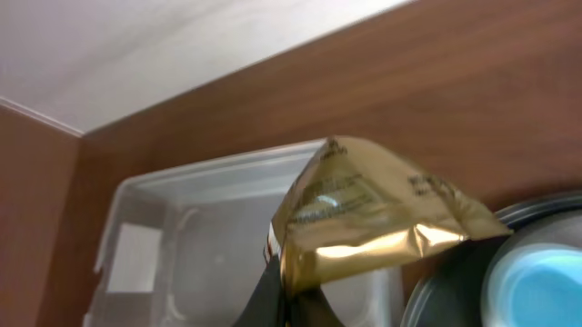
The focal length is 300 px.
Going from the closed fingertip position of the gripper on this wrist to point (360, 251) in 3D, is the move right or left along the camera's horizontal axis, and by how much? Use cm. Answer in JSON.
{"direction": "right", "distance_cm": 1.8}

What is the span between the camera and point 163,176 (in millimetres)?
371

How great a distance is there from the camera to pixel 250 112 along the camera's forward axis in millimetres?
478

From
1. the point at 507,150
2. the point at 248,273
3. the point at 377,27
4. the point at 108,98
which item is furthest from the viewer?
the point at 108,98

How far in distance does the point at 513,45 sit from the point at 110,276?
0.544 metres

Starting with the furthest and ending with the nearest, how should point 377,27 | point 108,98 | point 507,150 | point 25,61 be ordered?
point 108,98 → point 25,61 → point 377,27 → point 507,150

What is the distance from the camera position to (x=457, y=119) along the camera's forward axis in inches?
13.28

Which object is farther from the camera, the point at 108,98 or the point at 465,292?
the point at 108,98

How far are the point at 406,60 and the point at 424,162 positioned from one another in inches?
5.79

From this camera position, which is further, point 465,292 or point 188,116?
point 188,116

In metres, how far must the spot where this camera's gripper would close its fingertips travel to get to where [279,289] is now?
0.026

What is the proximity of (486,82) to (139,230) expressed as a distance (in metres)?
0.468

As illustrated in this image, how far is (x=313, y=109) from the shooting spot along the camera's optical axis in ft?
1.402

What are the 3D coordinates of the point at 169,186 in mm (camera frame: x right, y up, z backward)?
(-161, -30, -388)

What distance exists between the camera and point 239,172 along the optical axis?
345 mm

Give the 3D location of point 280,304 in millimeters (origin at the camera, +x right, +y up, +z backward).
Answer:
(-2, -30, -64)

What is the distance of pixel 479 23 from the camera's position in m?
0.366

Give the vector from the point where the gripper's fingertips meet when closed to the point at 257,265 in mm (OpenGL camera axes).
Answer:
(-41, -94, -275)

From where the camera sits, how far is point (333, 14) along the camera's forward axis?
17.19 inches

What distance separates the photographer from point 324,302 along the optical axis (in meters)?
0.064

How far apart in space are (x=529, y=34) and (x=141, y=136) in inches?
24.70

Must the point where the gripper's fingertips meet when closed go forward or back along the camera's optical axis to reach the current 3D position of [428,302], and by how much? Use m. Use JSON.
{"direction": "forward", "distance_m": 0.187}

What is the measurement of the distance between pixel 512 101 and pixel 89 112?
2.348 feet

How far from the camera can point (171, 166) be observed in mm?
512

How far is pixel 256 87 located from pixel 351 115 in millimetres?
177

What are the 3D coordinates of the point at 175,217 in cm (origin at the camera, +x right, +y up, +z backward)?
(-17.5, -8.0, -44.3)

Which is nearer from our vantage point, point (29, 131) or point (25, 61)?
point (25, 61)
